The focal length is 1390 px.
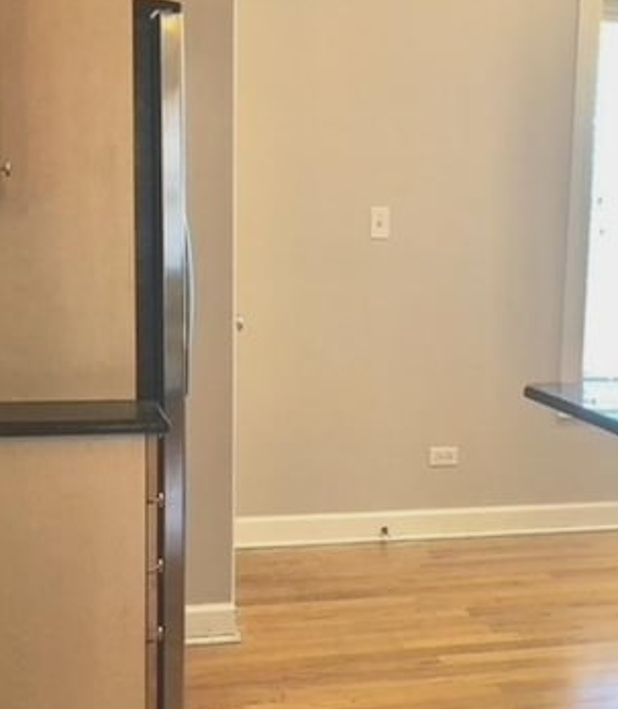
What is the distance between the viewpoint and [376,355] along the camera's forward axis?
5.05 meters

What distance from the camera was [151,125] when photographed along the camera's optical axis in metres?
3.20

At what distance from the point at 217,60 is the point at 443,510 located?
2.03 m

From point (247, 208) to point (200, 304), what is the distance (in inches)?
36.8

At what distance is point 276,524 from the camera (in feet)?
16.6

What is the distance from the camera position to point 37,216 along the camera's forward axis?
3111 millimetres

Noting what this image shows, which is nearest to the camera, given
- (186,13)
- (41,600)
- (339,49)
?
(41,600)

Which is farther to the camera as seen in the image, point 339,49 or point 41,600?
point 339,49

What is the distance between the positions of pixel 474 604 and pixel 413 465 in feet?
2.74

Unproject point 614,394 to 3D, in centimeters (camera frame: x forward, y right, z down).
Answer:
(317, 71, 9)

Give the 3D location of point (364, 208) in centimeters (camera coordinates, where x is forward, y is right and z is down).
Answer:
(497, 20, -52)

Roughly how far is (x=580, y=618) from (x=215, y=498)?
3.98ft

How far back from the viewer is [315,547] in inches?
199

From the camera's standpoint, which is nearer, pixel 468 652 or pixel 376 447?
pixel 468 652

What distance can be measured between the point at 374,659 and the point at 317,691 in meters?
0.30

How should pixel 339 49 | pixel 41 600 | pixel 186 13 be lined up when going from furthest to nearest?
pixel 339 49
pixel 186 13
pixel 41 600

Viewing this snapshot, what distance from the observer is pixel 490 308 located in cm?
512

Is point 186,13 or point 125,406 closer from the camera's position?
point 125,406

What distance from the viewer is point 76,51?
3068 millimetres

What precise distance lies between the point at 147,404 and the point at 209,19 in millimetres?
1344

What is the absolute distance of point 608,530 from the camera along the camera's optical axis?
5.31 metres

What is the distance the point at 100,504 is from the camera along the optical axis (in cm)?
288

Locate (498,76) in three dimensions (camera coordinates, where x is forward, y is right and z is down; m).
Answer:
(5.02, 0.69, -1.01)
